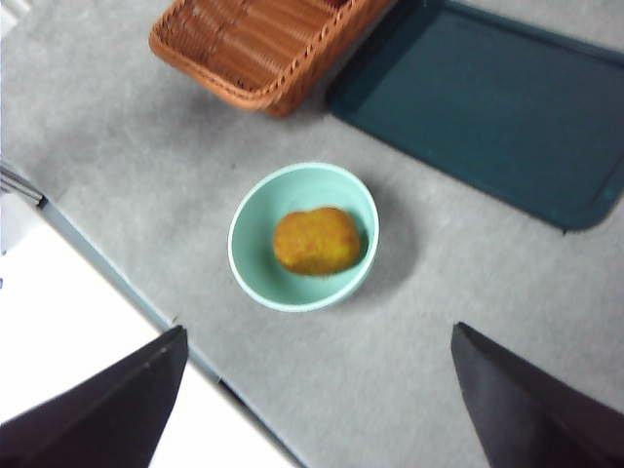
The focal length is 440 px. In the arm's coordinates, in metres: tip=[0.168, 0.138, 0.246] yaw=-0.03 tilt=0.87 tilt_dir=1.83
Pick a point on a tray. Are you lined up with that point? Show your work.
Tray: at (487, 102)
Going straight down, the gripper lands at: (417, 406)
Gap right in the picture ~ 0.085 m
Gap up in the picture ~ 0.247 m
Picture right, in the arm's axes = (cos(yaw), sin(yaw)) = (cos(-0.03), sin(-0.03)) = (1.000, -0.030)
Picture up, in the arm's axes = (-sin(yaw), cos(yaw)) = (0.030, 1.000)
Move = gap right * picture right + gap up * picture up = 0.085 * (1.000, -0.030) + 0.247 * (0.030, 1.000) = (0.092, 0.244) m
Target = tip + move = (0.168, 0.138) + (0.092, 0.244) = (0.260, 0.382) m
Length of the move = sqrt(0.092**2 + 0.244**2) = 0.261 m
Lined up (within 0.02 m)? 0.261 >= 0.02, so no
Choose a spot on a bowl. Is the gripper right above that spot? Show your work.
Bowl: at (304, 292)
Going straight down, the gripper lands at: (417, 406)
Gap right in the picture ~ -0.082 m
Gap up in the picture ~ 0.088 m
Picture right, in the arm's axes = (cos(yaw), sin(yaw)) = (cos(-0.03), sin(-0.03)) = (1.000, -0.030)
Picture up, in the arm's axes = (-sin(yaw), cos(yaw)) = (0.030, 1.000)
Move = gap right * picture right + gap up * picture up = -0.082 * (1.000, -0.030) + 0.088 * (0.030, 1.000) = (-0.079, 0.090) m
Target = tip + move = (0.168, 0.138) + (-0.079, 0.090) = (0.089, 0.228) m
Length of the move = sqrt((-0.079)**2 + 0.090**2) = 0.120 m
Lined up (within 0.02 m)? 0.120 >= 0.02, so no
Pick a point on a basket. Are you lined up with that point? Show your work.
Basket: at (258, 44)
Going straight down, the gripper lands at: (417, 406)
Gap right in the picture ~ -0.135 m
Gap up in the picture ~ 0.372 m
Picture right, in the arm's axes = (cos(yaw), sin(yaw)) = (cos(-0.03), sin(-0.03)) = (1.000, -0.030)
Picture up, in the arm's axes = (-sin(yaw), cos(yaw)) = (0.030, 1.000)
Move = gap right * picture right + gap up * picture up = -0.135 * (1.000, -0.030) + 0.372 * (0.030, 1.000) = (-0.124, 0.376) m
Target = tip + move = (0.168, 0.138) + (-0.124, 0.376) = (0.044, 0.514) m
Length of the move = sqrt((-0.124)**2 + 0.376**2) = 0.396 m
Lined up (within 0.02 m)? 0.396 >= 0.02, so no
